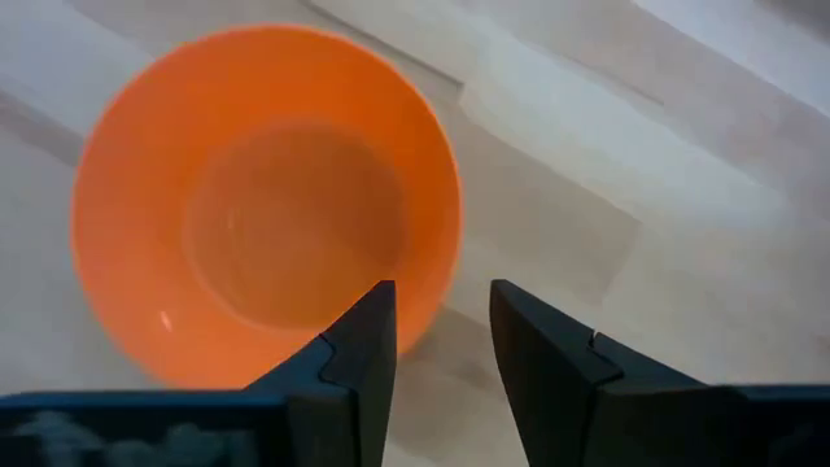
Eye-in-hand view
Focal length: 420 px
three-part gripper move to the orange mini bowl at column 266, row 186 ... 7.1 centimeters to the left, 1.2 centimeters up and 7.3 centimeters forward
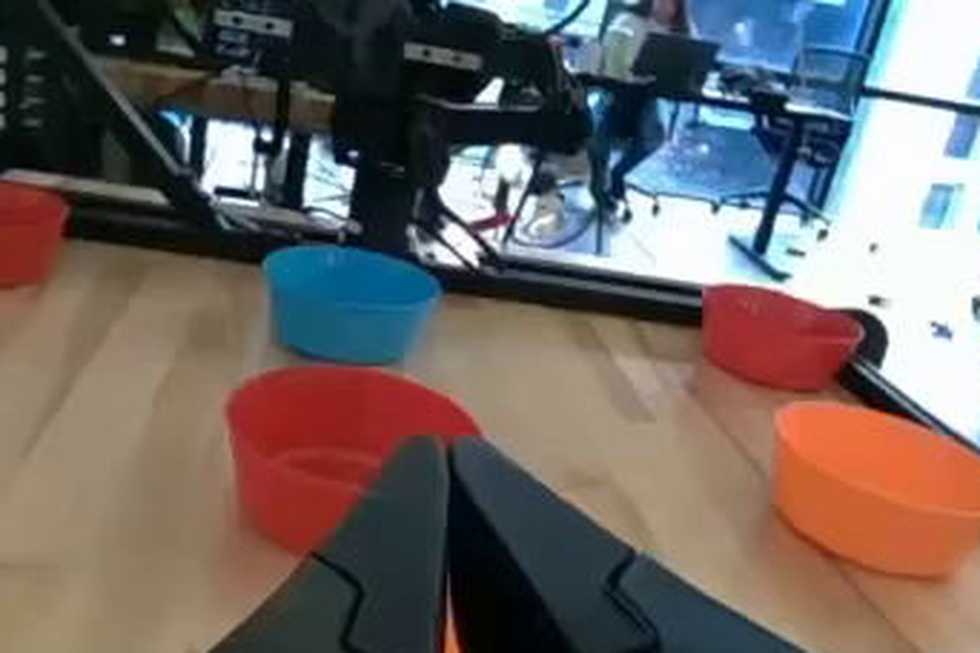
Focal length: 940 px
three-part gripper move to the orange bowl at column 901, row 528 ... 24.1 centimeters to the right, 19.3 centimeters down and 29.0 centimeters forward
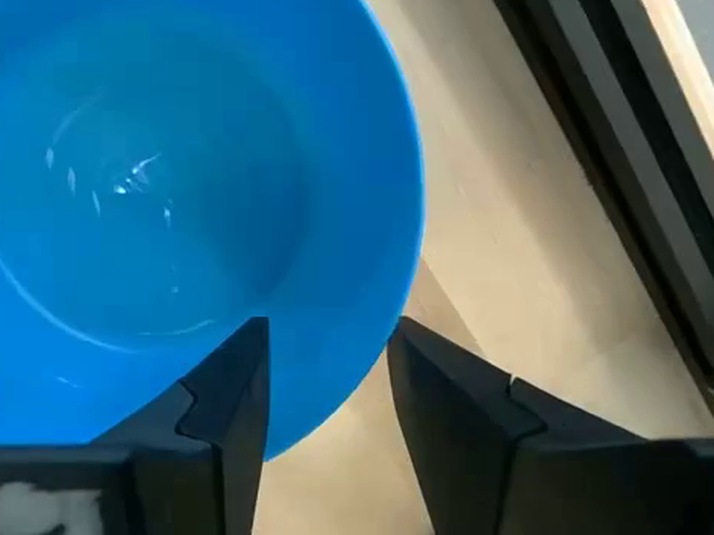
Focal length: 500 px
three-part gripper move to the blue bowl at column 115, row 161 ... 5.9 centimeters to the left, 3.4 centimeters up and 3.8 centimeters forward
